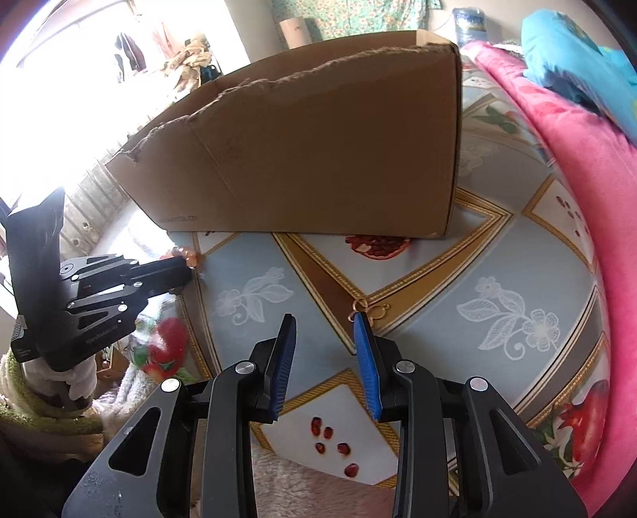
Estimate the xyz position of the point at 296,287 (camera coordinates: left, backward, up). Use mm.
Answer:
(18, -153, -16)

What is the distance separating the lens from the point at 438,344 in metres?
0.11

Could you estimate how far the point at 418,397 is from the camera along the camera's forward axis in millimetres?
61

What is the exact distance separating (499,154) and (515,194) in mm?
52

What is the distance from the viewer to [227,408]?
0.06 metres

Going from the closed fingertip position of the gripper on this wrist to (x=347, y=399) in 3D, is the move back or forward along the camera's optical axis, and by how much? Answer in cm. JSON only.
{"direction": "back", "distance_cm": 2.2}

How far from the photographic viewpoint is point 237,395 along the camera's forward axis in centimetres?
6.3

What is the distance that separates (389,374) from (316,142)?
10.4 cm

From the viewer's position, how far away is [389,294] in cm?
13.4

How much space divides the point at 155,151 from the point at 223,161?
0.06 meters

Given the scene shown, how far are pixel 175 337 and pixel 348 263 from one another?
14.0cm

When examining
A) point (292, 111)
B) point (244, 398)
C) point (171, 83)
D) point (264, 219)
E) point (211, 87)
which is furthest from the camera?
point (171, 83)

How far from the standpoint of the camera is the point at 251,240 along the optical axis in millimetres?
190

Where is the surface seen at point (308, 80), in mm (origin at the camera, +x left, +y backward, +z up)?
(7, -79, 74)

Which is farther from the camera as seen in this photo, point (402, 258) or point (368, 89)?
point (402, 258)

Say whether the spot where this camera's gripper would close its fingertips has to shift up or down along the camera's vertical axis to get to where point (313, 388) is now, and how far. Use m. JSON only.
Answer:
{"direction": "down", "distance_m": 0.029}

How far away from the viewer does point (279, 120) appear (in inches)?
3.91

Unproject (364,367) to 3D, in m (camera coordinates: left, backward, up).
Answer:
(-0.015, -0.089, -0.041)

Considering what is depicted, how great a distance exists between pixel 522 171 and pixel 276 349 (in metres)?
0.20

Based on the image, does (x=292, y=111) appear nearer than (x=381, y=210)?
Yes

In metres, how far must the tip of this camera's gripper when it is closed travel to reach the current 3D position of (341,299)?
0.02

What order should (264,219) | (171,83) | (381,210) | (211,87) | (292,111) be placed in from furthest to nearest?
(171,83) > (211,87) > (264,219) > (381,210) > (292,111)

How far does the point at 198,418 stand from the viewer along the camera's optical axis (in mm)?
63

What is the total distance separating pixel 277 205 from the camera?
0.510ft

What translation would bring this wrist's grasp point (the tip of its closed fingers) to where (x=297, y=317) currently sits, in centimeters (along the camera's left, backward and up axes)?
(1.7, -1.2, 0.4)

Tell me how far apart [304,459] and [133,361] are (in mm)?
176

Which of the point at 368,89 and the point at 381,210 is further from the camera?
the point at 381,210
